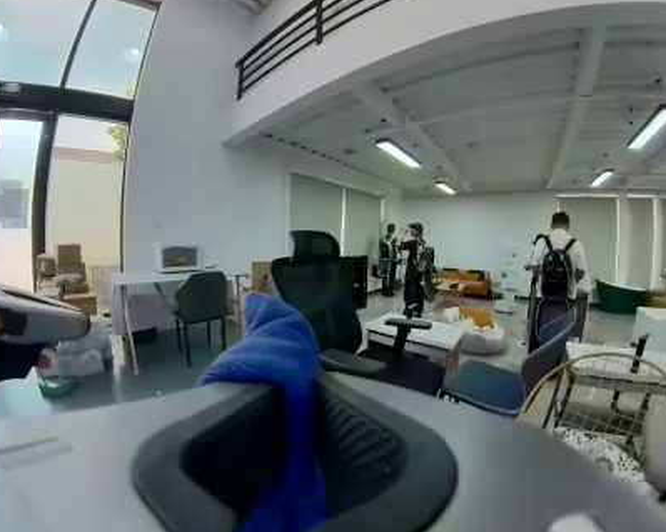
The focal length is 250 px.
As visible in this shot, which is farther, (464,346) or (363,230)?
(363,230)

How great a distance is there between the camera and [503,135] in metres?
2.937

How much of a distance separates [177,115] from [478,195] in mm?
5760

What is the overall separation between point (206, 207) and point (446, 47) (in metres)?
2.939

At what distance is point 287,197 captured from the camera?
388.7 cm

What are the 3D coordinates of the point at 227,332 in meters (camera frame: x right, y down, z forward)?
(-1.172, 0.769, 2.659)

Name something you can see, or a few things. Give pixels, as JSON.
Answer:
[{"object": "cloth", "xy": [299, 439]}]

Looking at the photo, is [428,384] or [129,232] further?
[129,232]

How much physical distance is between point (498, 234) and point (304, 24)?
5.110 metres

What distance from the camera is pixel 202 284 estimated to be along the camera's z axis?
1.703 metres

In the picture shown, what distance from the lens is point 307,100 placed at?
1.987 metres

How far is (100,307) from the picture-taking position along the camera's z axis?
2293 millimetres

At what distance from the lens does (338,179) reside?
4.717m

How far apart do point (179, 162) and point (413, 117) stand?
2877 millimetres

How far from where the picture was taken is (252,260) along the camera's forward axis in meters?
3.531

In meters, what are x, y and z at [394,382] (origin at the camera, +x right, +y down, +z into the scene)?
(0.266, 0.492, 1.019)

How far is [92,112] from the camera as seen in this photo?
1816 mm

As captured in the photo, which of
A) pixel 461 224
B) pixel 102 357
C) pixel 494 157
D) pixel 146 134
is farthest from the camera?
pixel 461 224
